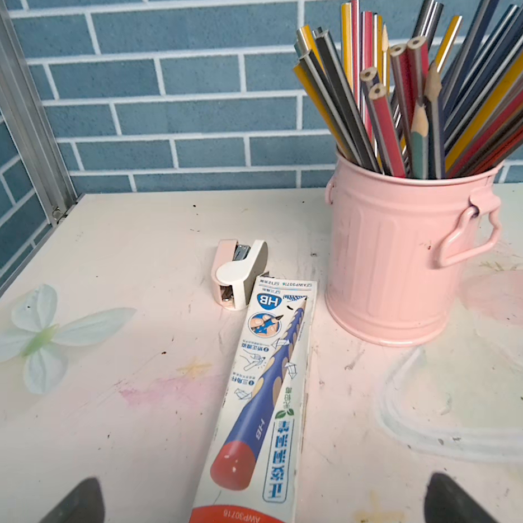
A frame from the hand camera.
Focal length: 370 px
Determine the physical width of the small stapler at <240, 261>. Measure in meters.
I'd put it at 0.034 m.
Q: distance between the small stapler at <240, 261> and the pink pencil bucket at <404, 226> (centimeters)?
The distance is about 13.0 cm.
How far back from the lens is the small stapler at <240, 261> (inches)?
Roughly 11.4 in.
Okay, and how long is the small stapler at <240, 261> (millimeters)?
It comes to about 50 mm.
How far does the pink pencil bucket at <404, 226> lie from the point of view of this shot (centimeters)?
Depth: 19.9 cm.
